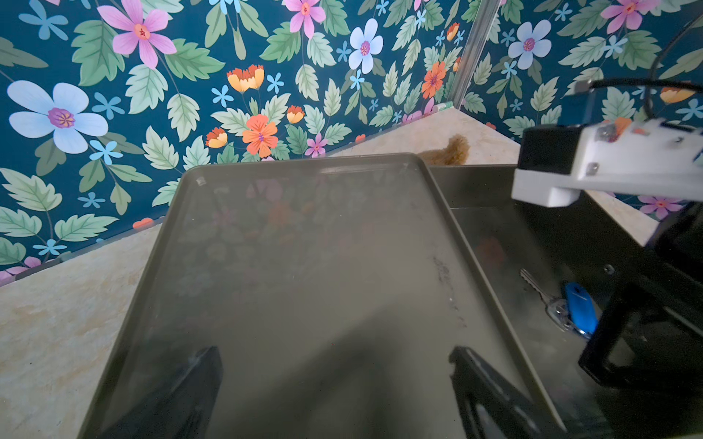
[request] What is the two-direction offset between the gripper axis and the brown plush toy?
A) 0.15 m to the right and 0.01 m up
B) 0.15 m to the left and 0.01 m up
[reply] A
